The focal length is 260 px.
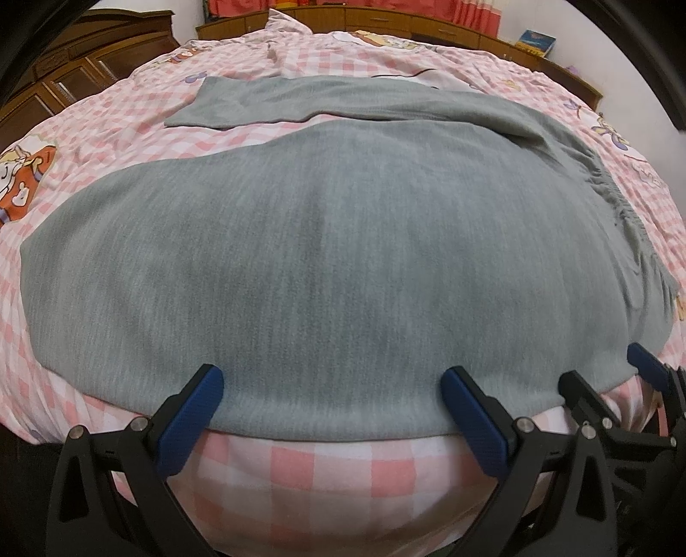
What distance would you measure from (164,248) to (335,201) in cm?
8.7

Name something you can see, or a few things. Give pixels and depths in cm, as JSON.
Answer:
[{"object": "checked bedspread", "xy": [335, 467], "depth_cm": 7.9}]

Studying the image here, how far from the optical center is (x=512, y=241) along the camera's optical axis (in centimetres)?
11.0

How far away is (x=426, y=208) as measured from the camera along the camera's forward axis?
11.4 centimetres

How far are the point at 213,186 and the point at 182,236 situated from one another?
0.032m

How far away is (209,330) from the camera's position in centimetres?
10.0

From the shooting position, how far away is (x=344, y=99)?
218 mm

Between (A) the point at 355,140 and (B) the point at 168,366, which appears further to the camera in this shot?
(A) the point at 355,140

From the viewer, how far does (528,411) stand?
0.281 feet

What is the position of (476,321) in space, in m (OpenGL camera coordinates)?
(0.062, -0.012, -0.101)

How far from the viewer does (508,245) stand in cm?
10.9

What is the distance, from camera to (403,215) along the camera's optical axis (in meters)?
0.112

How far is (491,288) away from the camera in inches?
4.10

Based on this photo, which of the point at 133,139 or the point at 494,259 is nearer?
the point at 494,259

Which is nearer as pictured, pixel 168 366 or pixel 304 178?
pixel 168 366

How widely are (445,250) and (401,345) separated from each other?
0.153ft

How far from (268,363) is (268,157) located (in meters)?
0.107

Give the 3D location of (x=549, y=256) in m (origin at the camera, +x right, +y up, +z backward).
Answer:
(0.120, 0.020, -0.107)
